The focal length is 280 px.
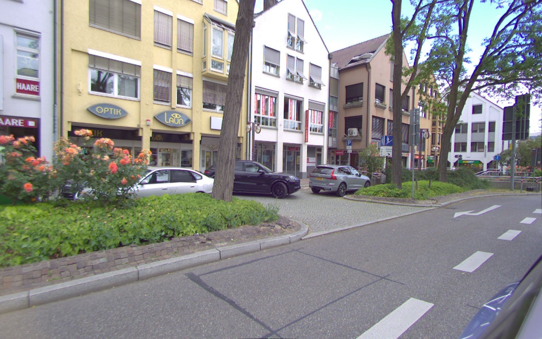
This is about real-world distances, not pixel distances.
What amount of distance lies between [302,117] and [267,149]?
4.27m

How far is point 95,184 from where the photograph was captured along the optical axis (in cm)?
488

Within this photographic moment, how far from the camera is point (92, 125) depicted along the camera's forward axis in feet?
51.6

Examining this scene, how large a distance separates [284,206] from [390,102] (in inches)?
988

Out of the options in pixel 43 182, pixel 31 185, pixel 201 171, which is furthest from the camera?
pixel 201 171

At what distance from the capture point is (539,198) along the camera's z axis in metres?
14.1

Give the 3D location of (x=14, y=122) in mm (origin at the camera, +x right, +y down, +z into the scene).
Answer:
(-11484, -1905, 12710)

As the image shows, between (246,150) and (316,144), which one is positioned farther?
(316,144)

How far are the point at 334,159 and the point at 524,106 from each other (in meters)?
17.8

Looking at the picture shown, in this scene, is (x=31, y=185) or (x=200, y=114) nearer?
(x=31, y=185)

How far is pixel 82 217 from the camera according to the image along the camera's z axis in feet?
15.1

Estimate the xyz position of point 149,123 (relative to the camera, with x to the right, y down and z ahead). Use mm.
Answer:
(-6918, -2438, 16489)

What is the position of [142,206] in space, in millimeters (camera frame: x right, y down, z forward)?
(-2376, 744, 5357)

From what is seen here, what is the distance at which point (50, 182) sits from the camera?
16.3ft

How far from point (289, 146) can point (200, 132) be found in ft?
35.0

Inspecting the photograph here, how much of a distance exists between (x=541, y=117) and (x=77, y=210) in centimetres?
8284

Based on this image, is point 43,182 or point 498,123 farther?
point 498,123

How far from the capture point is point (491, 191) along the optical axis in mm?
16534

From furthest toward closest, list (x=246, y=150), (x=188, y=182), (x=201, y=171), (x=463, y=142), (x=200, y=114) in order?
(x=463, y=142) → (x=246, y=150) → (x=200, y=114) → (x=201, y=171) → (x=188, y=182)

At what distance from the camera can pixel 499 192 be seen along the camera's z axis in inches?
647

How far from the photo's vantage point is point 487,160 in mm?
49134

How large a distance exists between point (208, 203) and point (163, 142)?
14912 mm

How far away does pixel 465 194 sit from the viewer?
14.6 meters
